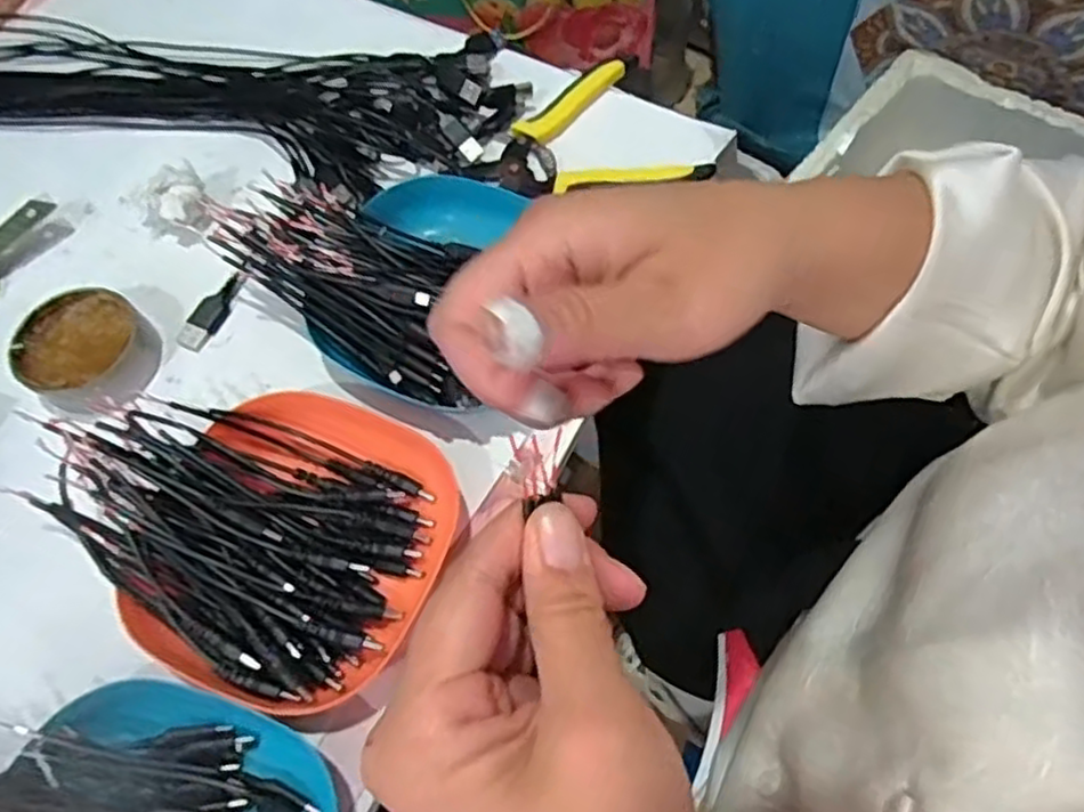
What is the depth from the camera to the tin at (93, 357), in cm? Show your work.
Edge pixels: (6, 352), (162, 351)
Actual span across the line of sight ≈ 8.4 cm
Span in the image = √((162 - 6)² + (352 - 351)²) = 156 px
Focal length ≈ 790 px
Distance = focal length × actual span / span in the image = 790 × 8.4 / 156 = 42.5 cm
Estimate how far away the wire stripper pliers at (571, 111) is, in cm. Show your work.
Edge pixels: (504, 186), (715, 163)
Actual span across the line of sight ≈ 13.9 cm
Span in the image = √((715 - 504)² + (186 - 163)²) = 212 px
Distance = focal length × actual span / span in the image = 790 × 13.9 / 212 = 51.8 cm
